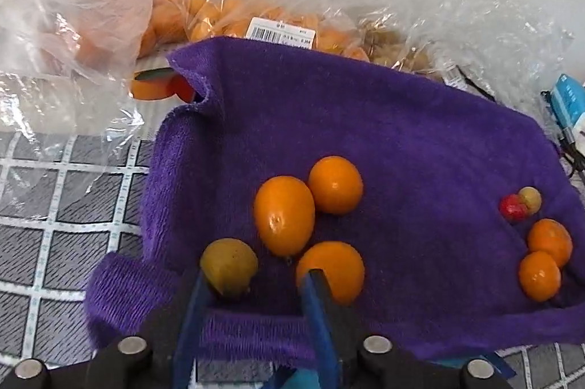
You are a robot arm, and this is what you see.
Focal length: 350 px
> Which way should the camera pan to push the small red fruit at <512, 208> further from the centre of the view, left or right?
left
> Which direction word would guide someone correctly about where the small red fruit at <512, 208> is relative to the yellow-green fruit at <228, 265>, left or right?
right
